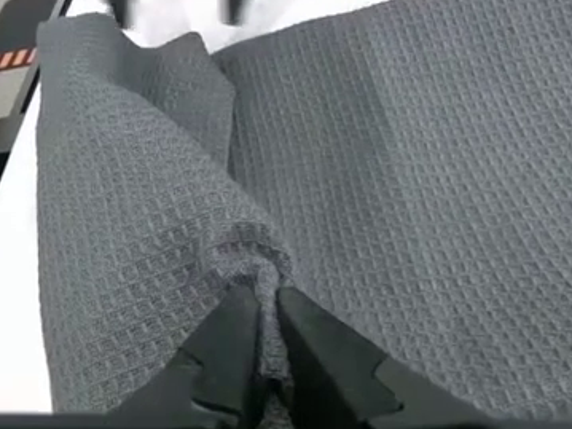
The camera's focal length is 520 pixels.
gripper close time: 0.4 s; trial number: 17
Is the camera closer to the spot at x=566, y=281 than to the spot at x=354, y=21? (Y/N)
Y.
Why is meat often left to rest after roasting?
Resting helps the meat keep more of its juices when it is cut.
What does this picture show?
A dark two-fingered gripper is pinching a piece of grey, waffle-textured cloth over a white surface.
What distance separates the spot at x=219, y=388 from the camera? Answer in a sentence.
The picture puts the spot at x=219, y=388 at a depth of 2.4 inches.
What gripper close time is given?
0.4 s
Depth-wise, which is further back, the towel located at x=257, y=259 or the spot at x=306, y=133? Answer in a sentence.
Between the towel located at x=257, y=259 and the spot at x=306, y=133, the object deeper in the scene is the spot at x=306, y=133.
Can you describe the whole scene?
Grey cloth with a waffle-like texture fills most of the view, and a dark gripper at the bottom pinches a bunched-up part of it. The cloth lies on a white surface, with blurry dark shapes at the top edge. In the upper left corner there is a dark and grey area with a patch of reddish-orange stripes.
